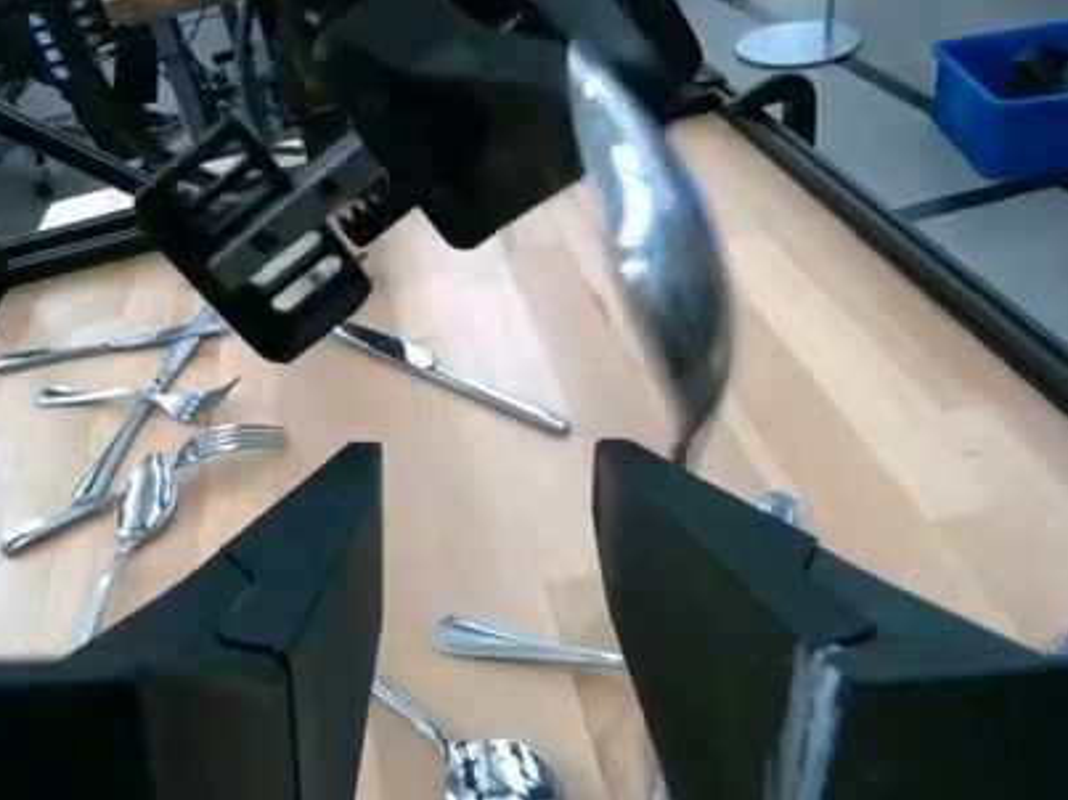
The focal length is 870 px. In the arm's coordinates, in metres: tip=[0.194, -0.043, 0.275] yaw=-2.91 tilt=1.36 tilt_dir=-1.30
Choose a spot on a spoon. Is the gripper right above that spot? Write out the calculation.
Spoon: at (502, 782)
Where the gripper would land: below the picture
Offset right in the picture ≈ -0.021 m
Offset up in the picture ≈ 0.109 m
Picture right, in the arm's axes = (cos(yaw), sin(yaw)) = (cos(-2.91), sin(-2.91)) = (-0.973, -0.230)
Picture up, in the arm's axes = (-sin(yaw), cos(yaw)) = (0.230, -0.973)
Move = offset right × picture right + offset up × picture up = -0.021 × (-0.973, -0.230) + 0.109 × (0.230, -0.973) = (0.046, -0.101) m
New position = tip + move = (0.194, -0.043) + (0.046, -0.101) = (0.240, -0.144) m
Distance to move = √(0.046² + (-0.101)²) = 0.111 m
Lined up (within 0.02 m)? 0.111 ≥ 0.02, so no
